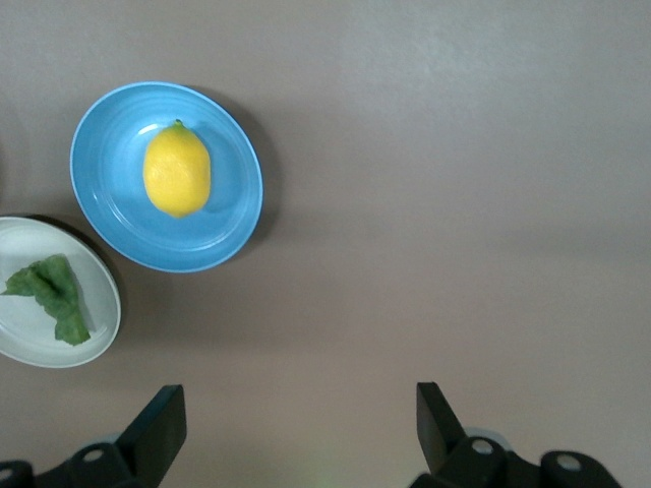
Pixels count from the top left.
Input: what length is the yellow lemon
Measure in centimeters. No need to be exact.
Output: 9 cm
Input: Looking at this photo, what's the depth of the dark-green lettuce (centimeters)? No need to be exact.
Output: 45 cm
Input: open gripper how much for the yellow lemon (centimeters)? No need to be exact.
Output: 6 cm
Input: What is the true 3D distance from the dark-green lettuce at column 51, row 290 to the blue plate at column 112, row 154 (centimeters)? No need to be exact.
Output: 18 cm
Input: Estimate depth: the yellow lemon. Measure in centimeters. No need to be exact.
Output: 36 cm
